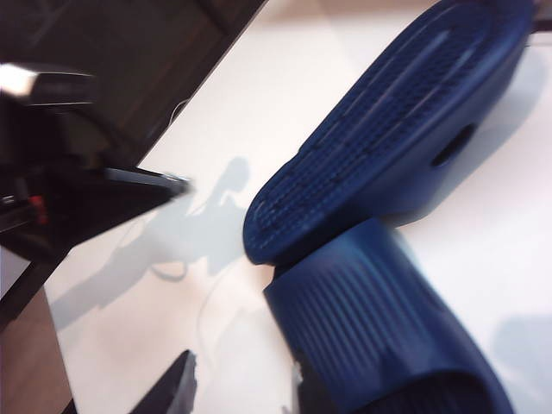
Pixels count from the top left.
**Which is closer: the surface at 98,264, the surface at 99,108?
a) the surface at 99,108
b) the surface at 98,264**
b)

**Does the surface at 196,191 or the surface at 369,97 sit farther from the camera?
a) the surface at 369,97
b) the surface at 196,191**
b)

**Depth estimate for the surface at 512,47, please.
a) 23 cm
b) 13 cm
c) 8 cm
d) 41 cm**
a)

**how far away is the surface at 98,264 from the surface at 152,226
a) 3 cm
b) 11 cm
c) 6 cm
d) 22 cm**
b)

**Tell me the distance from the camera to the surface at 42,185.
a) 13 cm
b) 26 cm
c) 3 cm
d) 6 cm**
b)

